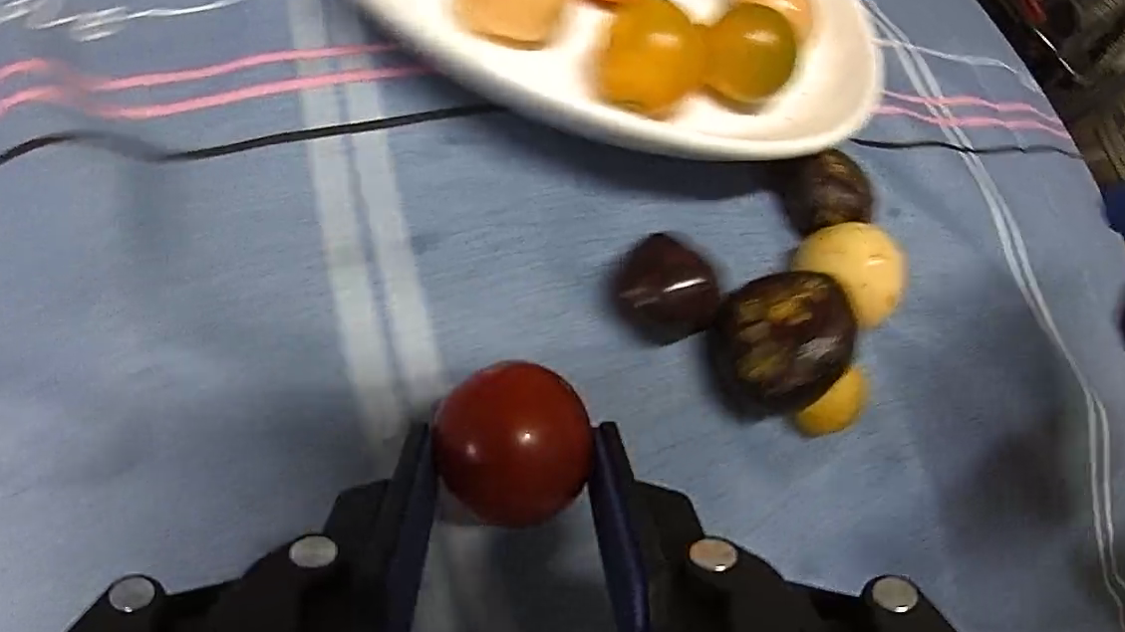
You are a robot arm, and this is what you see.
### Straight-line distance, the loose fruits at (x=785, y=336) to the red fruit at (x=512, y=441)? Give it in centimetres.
About 8.7cm

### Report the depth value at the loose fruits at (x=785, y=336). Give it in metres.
About 0.153m

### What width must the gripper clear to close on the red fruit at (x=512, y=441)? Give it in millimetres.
About 30mm

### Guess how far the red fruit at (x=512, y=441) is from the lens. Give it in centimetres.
About 10.8cm

